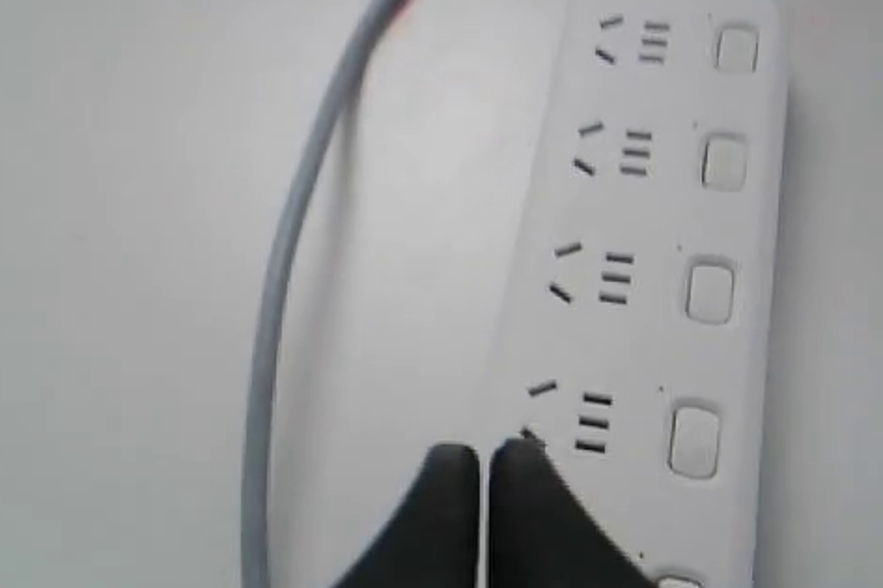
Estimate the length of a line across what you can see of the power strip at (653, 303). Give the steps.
Real span ~ 6.5 cm
Edges: (507, 293), (768, 311)
Span in pixels = sqrt((768 - 507)**2 + (311 - 293)**2) = 262 px
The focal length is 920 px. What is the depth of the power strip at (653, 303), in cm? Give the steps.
Depth = focal length * real span / span in pixels = 920 * 6.5 / 262 = 22.8 cm
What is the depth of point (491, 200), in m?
0.29
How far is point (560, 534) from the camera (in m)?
0.09
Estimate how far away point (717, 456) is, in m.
0.21
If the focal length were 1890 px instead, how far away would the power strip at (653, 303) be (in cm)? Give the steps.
Depth = focal length * real span / span in pixels = 1890 * 6.5 / 262 = 46.9 cm
